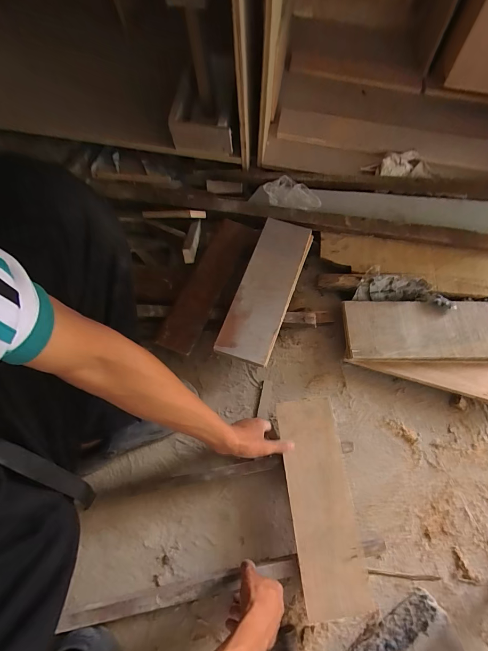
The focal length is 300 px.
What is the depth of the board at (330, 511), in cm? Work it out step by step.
Opposite edges: (306, 399), (341, 619)
True size ≈ 39.7 cm
Apparent size = √((341 - 306)² + (619 - 399)²) = 223 px
Depth = focal length × true size / apparent size = 300 × 39.7 / 223 = 53.4 cm
